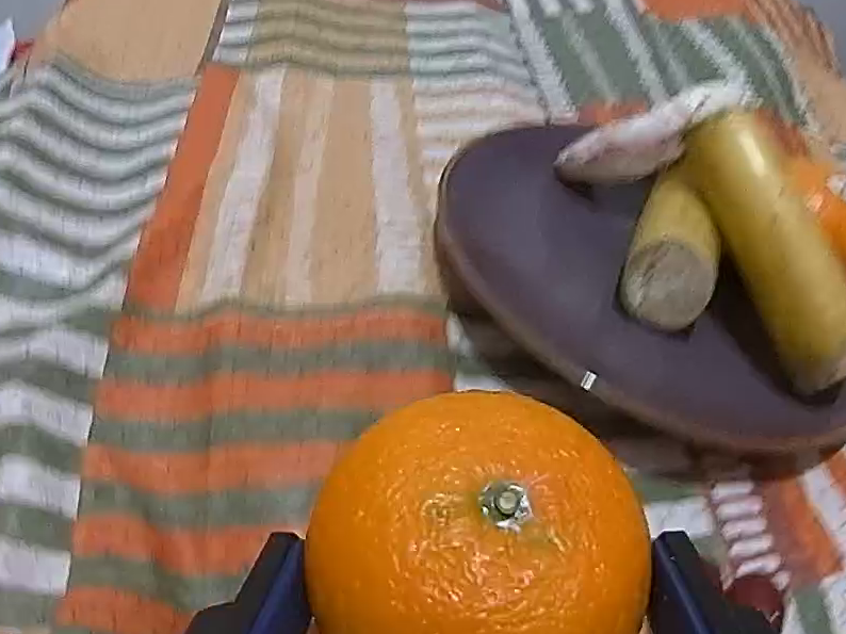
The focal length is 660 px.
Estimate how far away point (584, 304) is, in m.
0.235
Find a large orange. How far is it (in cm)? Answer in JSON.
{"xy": [477, 538], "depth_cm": 9.7}
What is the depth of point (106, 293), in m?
0.196
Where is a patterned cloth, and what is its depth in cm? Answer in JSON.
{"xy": [28, 389], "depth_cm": 16.4}
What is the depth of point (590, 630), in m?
0.096
